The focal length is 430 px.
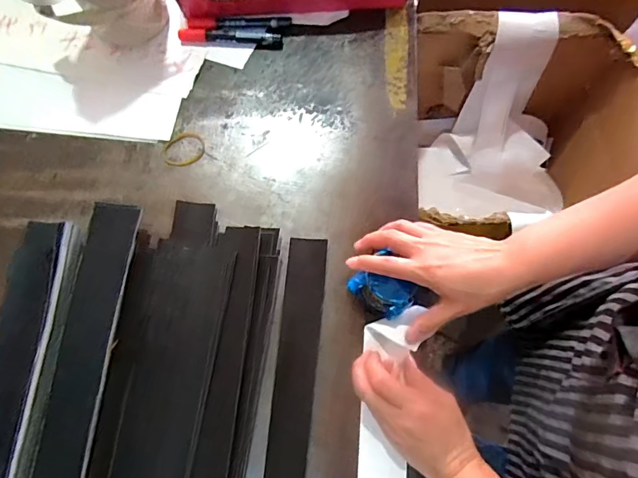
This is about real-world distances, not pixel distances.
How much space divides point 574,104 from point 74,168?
1085 millimetres

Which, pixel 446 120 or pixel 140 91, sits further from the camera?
pixel 446 120

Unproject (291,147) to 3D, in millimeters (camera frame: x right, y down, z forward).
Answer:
(-33, -113, 533)

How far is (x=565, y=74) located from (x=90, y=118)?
98.5 cm

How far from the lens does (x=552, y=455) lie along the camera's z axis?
0.509 meters

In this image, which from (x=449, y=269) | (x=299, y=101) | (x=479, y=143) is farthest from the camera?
(x=479, y=143)

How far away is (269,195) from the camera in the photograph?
0.517m

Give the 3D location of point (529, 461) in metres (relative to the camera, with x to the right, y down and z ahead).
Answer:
(0.301, 0.318, 0.621)

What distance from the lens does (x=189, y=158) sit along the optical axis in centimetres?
52.9

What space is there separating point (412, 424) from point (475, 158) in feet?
2.867

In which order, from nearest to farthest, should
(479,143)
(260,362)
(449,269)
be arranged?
(449,269) → (260,362) → (479,143)

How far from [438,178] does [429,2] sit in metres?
0.459

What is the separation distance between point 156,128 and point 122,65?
0.107 metres

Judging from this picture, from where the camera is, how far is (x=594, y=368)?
406 millimetres

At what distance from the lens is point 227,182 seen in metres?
0.522

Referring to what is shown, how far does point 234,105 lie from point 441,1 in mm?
846

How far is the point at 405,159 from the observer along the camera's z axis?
0.541 metres

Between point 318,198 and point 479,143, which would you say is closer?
point 318,198

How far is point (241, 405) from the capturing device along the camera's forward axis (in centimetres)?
48.3

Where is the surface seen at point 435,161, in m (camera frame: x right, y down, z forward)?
(0.302, -0.202, 1.128)

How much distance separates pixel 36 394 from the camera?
43.5 cm

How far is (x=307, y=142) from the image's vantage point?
53.5 cm

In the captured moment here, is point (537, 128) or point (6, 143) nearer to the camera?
point (6, 143)
